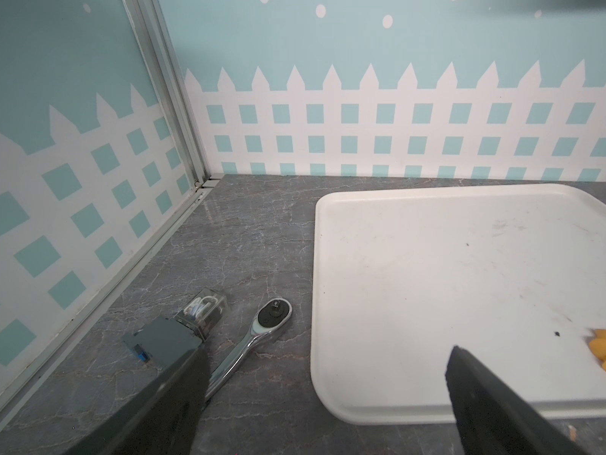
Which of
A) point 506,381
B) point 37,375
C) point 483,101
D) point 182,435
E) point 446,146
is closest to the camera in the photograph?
point 182,435

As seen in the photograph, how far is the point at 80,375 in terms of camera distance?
0.221m

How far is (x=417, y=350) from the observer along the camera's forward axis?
0.662 ft

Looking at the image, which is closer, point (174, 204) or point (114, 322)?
point (114, 322)

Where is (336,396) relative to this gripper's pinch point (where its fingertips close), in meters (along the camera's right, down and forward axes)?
(0.016, 0.066, 0.089)

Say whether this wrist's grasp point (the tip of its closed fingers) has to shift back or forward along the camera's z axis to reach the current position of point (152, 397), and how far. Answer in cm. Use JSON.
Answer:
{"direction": "back", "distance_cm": 2.1}

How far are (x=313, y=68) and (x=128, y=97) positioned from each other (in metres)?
0.271

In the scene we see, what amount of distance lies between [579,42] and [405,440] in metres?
0.510

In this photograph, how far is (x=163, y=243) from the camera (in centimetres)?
34.2

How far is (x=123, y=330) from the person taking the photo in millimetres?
247

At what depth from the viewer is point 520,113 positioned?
0.372 meters

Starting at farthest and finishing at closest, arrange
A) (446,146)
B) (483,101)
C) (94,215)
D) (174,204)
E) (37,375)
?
(174,204) → (446,146) → (483,101) → (94,215) → (37,375)

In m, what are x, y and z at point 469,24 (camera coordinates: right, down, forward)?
(0.233, -0.265, 0.327)

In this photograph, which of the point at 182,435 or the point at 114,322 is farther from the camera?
the point at 114,322

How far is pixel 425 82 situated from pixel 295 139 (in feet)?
0.750

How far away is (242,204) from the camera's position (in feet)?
1.288

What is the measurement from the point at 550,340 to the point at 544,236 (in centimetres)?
15.0

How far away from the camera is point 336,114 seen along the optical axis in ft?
1.397

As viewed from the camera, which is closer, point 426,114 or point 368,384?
point 368,384

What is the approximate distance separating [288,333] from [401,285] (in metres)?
0.119

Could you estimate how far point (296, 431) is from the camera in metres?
0.173

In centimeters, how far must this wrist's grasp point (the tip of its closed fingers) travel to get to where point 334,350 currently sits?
12.5

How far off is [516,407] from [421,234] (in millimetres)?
263

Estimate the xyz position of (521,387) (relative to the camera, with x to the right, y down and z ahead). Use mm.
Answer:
(157, 107, 171)

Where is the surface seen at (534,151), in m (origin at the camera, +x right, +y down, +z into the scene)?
(0.397, -0.122, 0.398)

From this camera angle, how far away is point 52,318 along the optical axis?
30.2 centimetres

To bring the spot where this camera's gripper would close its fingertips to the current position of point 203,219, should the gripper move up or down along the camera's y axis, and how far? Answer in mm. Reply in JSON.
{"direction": "up", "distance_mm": 59}
